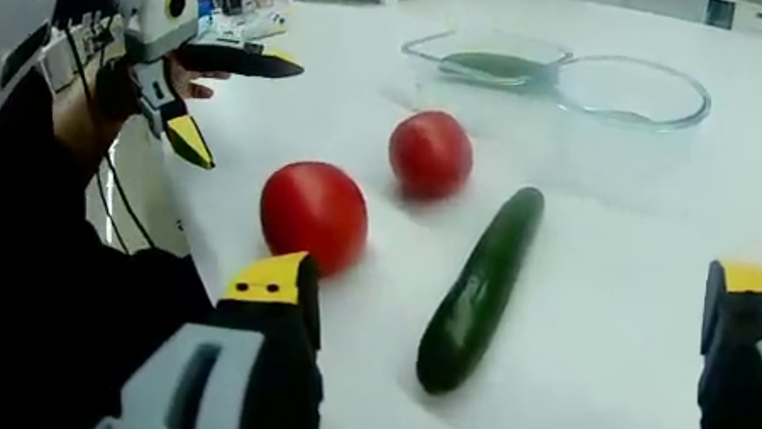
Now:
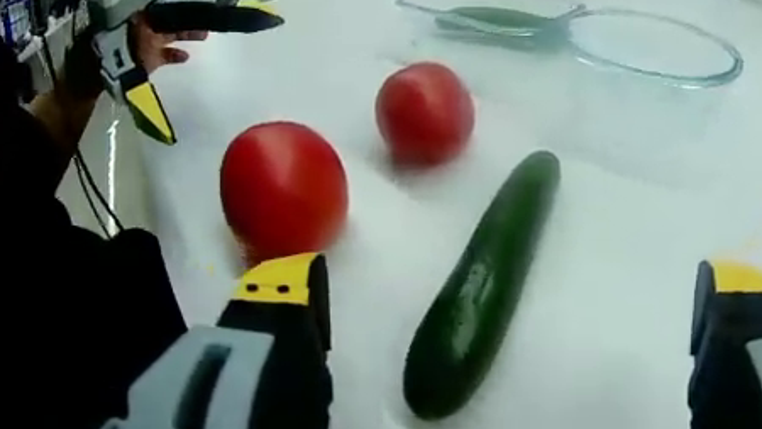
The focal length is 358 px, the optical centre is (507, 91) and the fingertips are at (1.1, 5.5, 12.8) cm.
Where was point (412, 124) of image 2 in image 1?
[420, 166]
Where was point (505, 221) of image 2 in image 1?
[497, 246]
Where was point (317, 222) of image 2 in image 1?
[342, 247]
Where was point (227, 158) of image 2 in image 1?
[266, 192]
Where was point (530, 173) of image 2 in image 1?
[518, 208]
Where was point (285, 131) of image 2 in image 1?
[315, 170]
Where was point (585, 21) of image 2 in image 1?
[572, 67]
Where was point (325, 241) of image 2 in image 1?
[349, 262]
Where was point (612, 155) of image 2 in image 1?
[594, 189]
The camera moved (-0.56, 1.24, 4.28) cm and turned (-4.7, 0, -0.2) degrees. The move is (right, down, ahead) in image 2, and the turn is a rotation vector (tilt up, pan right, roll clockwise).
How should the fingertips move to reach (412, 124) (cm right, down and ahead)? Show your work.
Match in image 1: (420, 166)
Lens distortion: too large to triangulate
Depth by eye ~ 21.1 cm
Right of the camera ~ -5.8 cm
Down from the camera ~ 2.0 cm
Offset = (right, down, depth) - fingertips = (-5.8, 2.0, 21.1) - (1.1, 5.5, 12.8) = (-6.9, -3.5, 8.3) cm
Is that point where the fingertips would close? no
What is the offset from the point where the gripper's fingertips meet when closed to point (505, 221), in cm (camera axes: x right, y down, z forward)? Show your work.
Match in image 1: (497, 246)
Lens distortion: too large to triangulate
Depth by eye ~ 15.5 cm
Right of the camera ~ -0.1 cm
Down from the camera ~ 5.9 cm
Offset = (right, down, depth) - fingertips = (-0.1, 5.9, 15.5) - (1.1, 5.5, 12.8) = (-1.2, 0.4, 2.7) cm
Is that point where the fingertips would close? no
